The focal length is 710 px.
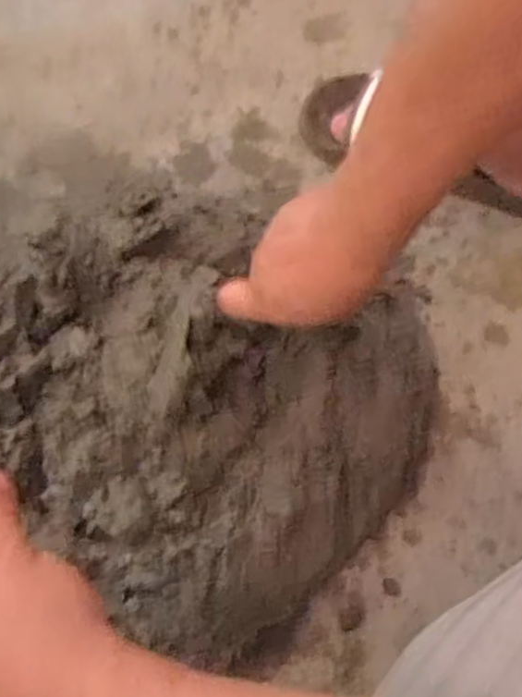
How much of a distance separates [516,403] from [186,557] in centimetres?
32.7

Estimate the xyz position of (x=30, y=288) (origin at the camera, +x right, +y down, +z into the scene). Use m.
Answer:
(-0.198, -0.049, 0.625)

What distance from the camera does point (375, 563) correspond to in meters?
0.58

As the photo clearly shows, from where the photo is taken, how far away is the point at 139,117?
29.49 inches

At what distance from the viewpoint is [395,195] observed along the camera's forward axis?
40.4cm

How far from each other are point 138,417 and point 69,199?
21.4 cm

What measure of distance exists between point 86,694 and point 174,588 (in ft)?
0.90

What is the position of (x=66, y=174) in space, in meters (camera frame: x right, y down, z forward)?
(-0.193, -0.170, 0.731)

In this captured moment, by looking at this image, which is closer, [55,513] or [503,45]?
[503,45]

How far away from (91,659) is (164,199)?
45.4 centimetres

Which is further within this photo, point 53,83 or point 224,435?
point 53,83

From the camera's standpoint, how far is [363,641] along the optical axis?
559 mm

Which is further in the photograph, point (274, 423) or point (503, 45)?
point (274, 423)

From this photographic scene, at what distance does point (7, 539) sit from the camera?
11.55 inches

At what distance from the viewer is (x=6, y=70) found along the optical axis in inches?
30.14

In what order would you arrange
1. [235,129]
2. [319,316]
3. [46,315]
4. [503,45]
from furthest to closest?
[235,129], [46,315], [319,316], [503,45]

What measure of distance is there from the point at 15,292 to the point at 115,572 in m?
0.26

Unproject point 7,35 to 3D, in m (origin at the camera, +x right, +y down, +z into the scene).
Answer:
(-0.263, -0.322, 0.783)

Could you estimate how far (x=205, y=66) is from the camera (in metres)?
0.78

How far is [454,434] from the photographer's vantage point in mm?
620

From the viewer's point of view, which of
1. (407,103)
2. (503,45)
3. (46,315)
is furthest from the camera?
(46,315)

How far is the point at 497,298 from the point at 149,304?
326mm

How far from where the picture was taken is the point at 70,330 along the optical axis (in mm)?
640
